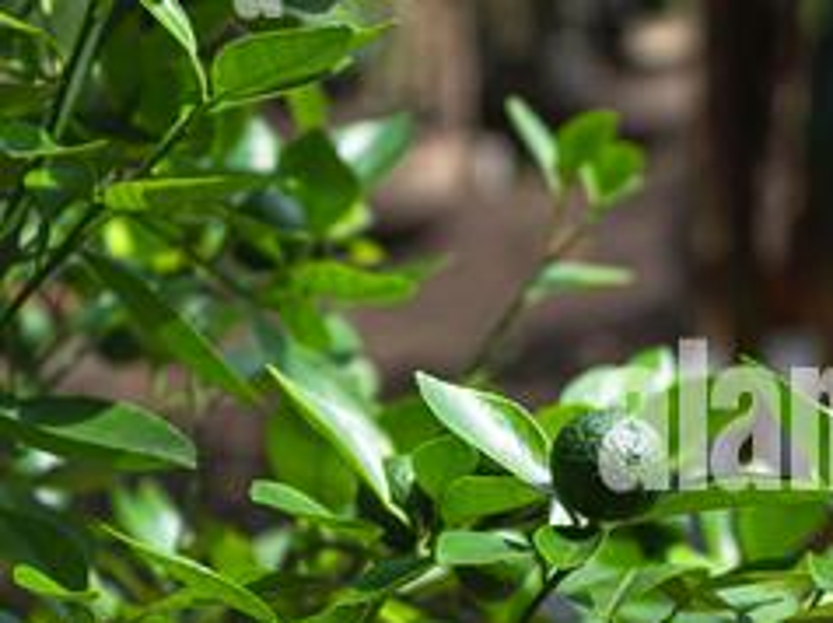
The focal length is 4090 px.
the round green fruit seen at (610, 467) or the point at (131, 82) nearer camera = The round green fruit seen at (610, 467)
real distance the point at (467, 488) to the round green fruit seen at (610, 467) = 0.042m
the point at (43, 50) z distance from camera = 1.069m
the point at (467, 488) z-depth = 0.969m
3D dist the point at (43, 50) to the point at (131, 82) = 0.063m
the point at (99, 99) depth from viewpoint = 1.141m
